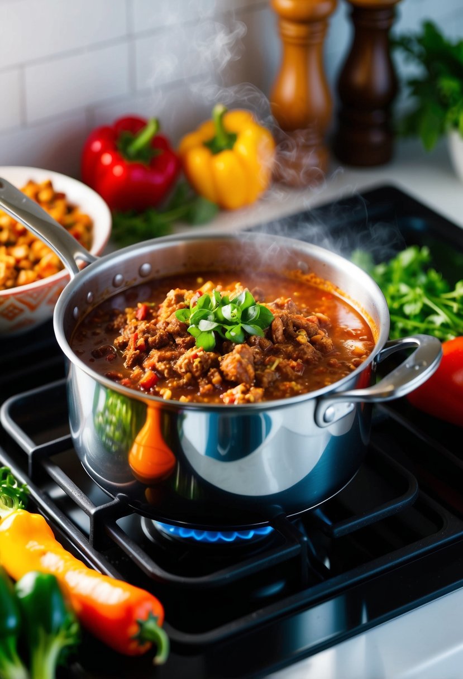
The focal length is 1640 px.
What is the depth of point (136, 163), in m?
1.45
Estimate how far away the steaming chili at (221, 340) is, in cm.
118.4
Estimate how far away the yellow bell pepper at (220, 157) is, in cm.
147.5
